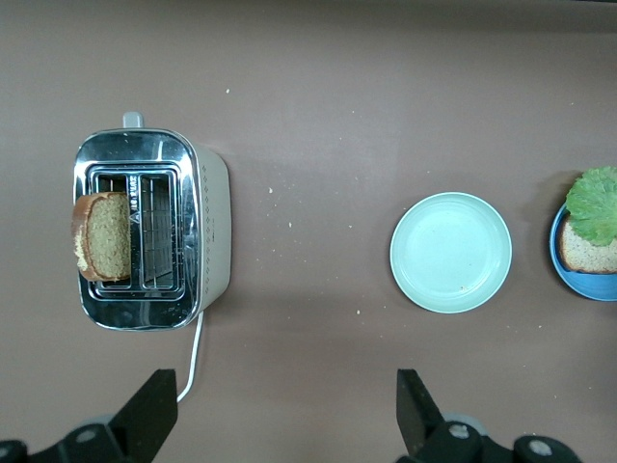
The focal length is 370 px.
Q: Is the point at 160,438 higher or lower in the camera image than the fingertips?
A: lower
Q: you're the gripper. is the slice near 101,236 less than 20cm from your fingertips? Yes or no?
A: no
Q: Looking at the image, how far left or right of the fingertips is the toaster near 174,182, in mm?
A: left 153
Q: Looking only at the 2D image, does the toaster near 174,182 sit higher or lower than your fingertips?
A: higher
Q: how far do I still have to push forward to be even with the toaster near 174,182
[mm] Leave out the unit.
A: 290
